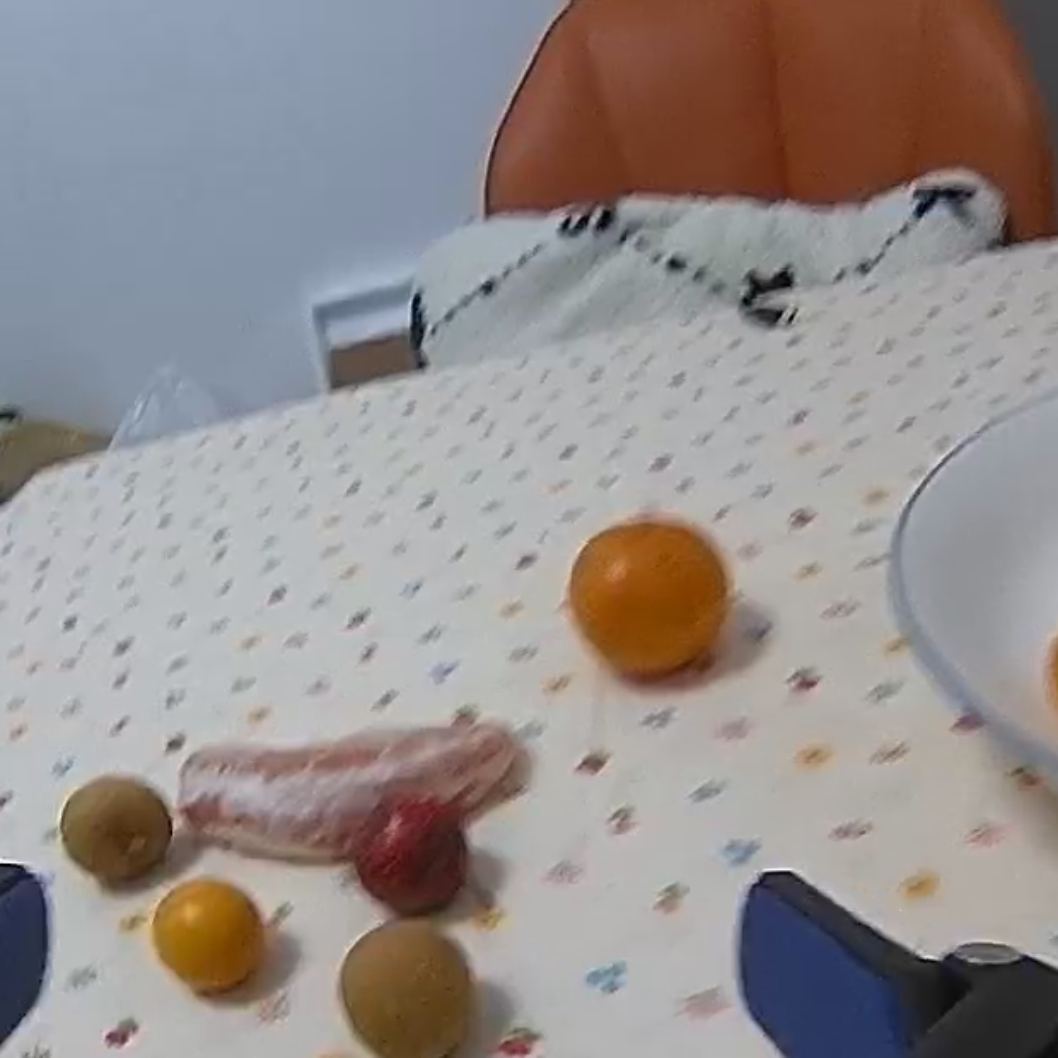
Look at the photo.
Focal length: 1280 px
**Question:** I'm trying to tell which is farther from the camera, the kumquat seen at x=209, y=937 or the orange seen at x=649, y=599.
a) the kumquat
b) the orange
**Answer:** b)

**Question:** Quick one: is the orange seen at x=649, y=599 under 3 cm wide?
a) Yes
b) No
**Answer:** b)

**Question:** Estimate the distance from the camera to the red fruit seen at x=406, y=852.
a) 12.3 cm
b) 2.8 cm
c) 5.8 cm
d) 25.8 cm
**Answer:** d)

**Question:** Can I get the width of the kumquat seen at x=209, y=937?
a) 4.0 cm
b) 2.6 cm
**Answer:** b)

